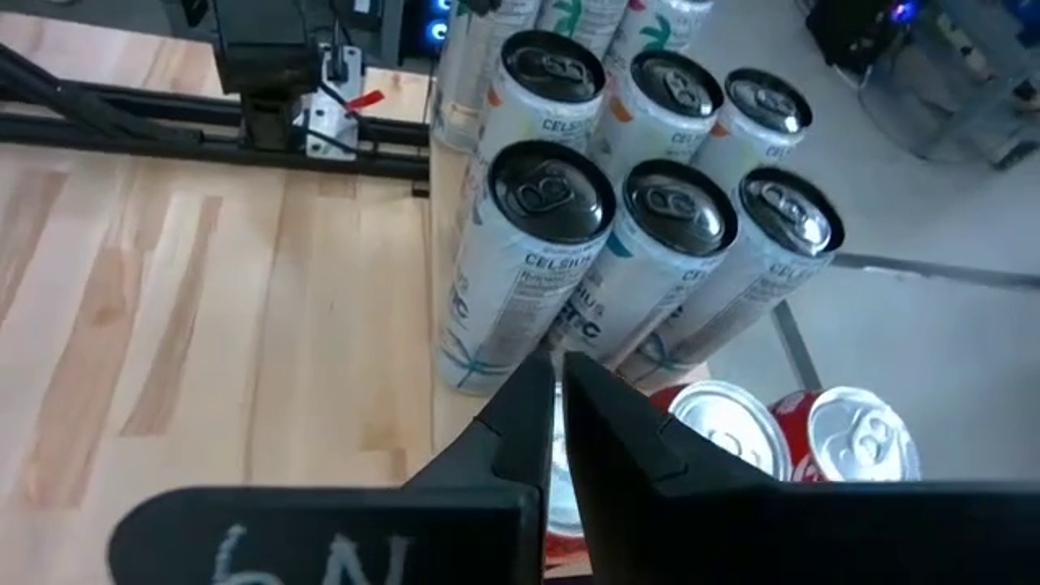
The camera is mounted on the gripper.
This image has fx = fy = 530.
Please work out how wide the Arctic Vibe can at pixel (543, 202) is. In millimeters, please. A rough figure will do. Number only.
51

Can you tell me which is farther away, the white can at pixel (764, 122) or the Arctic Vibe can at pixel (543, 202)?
white can

